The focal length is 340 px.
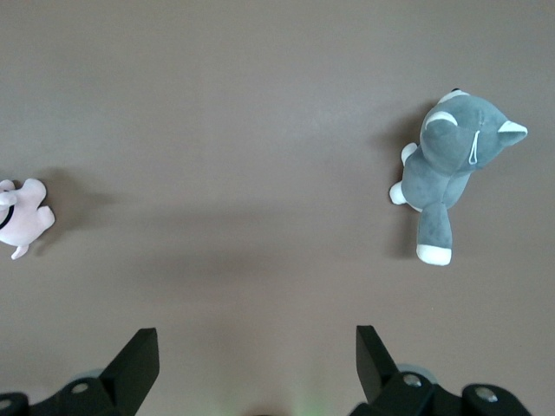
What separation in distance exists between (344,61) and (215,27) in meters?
0.233

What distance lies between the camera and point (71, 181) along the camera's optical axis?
0.626 metres

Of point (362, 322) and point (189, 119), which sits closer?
point (189, 119)

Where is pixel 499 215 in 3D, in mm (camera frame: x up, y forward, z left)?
(-11, 625, -412)

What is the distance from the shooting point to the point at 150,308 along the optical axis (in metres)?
0.665

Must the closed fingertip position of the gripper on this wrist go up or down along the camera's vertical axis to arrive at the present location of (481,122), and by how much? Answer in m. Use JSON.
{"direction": "up", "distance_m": 0.179}

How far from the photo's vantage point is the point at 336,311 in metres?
0.661

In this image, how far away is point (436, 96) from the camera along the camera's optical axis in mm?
592

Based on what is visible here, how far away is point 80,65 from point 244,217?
1.317ft

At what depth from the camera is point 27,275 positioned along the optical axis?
0.657 m

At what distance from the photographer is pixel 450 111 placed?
1.521 ft

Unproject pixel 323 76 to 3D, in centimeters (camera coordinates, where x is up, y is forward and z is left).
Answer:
(23.4, 59.0, -7.8)

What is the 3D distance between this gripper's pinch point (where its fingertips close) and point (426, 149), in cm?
43.6

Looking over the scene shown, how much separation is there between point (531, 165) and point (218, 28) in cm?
61.6

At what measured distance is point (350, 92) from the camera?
23.38 inches

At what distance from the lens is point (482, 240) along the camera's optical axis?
0.634m

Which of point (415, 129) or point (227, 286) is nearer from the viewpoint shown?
point (415, 129)

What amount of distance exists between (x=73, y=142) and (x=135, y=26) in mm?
238

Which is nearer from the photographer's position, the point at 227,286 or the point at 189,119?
the point at 189,119

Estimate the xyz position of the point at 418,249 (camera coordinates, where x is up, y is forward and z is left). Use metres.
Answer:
(-0.064, 0.540, -0.224)

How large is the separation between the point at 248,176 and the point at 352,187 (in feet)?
0.634

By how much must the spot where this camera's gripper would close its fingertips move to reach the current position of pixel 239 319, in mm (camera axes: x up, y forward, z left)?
(-159, 503, 68)

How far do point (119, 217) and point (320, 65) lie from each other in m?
0.466

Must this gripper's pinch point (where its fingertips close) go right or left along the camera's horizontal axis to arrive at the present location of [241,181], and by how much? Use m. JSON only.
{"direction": "left", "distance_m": 0.059}

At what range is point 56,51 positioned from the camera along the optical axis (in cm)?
59.0
